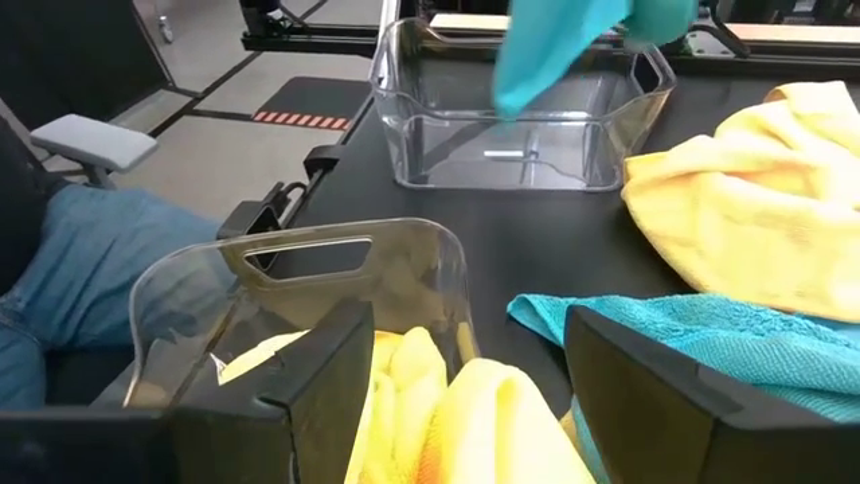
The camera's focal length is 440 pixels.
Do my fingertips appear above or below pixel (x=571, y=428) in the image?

Above.

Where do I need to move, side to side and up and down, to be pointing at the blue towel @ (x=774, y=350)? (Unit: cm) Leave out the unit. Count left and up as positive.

(-13.4, -5.0)

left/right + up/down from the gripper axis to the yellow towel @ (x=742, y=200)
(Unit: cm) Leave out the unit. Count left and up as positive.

(-20.4, -2.1)

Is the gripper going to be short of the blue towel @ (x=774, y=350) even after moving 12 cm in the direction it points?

No.

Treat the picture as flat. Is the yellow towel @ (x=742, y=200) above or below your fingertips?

Above.

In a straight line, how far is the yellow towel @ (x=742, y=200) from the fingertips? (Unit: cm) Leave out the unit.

28.4

